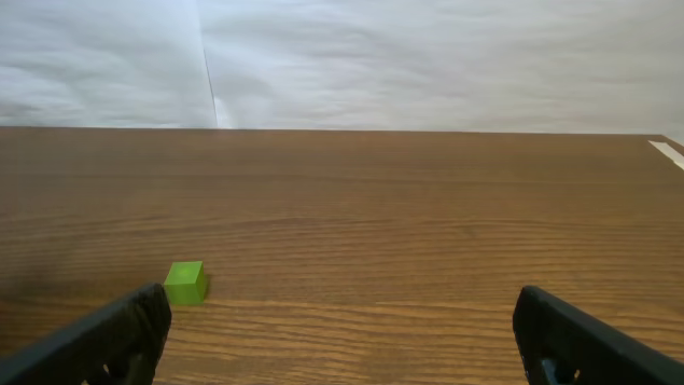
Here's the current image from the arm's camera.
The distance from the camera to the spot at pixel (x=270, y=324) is 29.0 centimeters.
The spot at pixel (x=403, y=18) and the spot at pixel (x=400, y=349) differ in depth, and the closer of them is the spot at pixel (x=400, y=349).
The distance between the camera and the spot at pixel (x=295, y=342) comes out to 27.5 centimeters.
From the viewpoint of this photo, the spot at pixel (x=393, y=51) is 55.9 centimeters away.
